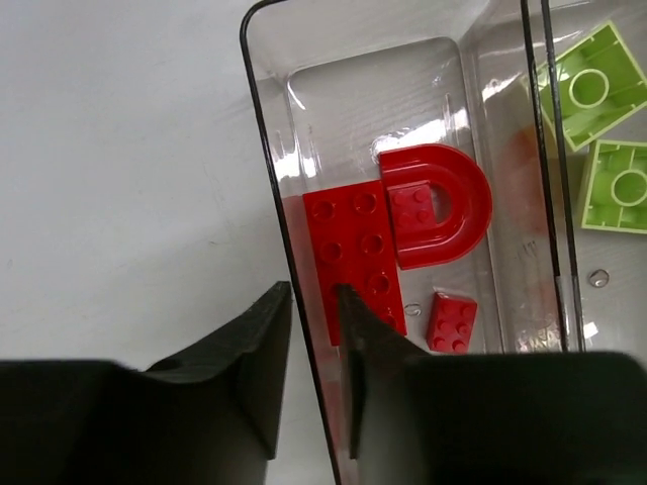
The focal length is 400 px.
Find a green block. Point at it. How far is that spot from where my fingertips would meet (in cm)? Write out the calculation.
Where the fingertips would meet: pixel (310, 291), depth ~ 14.9 cm
Green block: pixel (614, 181), depth ~ 14.6 cm
Forward = object depth - fingertip depth = 14.6 - 14.9 = -0.3 cm
Right of the fingertips ~ 11.3 cm
Down from the fingertips ~ -4.1 cm
Straight-line distance = sqrt(forward**2 + right**2 + down**2) = sqrt((-0.3)**2 + 11.3**2 + (-4.1)**2) = 12.0 cm
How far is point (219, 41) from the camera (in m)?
0.166
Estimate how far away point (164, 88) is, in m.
0.171
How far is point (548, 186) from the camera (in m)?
0.162
